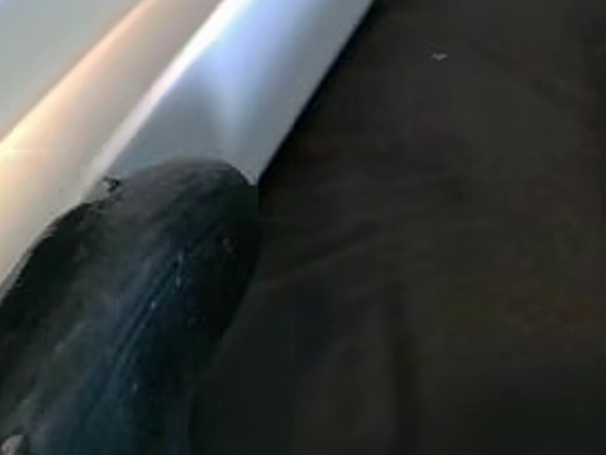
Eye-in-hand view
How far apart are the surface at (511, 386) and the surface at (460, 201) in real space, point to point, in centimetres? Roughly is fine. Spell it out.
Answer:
Three centimetres
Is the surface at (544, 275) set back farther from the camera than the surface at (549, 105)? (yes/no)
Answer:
No
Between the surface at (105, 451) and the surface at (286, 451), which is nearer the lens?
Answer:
The surface at (105, 451)
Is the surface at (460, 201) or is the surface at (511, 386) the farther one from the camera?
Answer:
The surface at (460, 201)
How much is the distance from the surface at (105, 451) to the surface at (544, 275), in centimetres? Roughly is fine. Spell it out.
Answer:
Seven centimetres
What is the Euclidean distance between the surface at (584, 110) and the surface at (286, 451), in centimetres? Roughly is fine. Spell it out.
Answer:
Seven centimetres
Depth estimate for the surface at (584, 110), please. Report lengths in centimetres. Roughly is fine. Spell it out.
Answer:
Fourteen centimetres
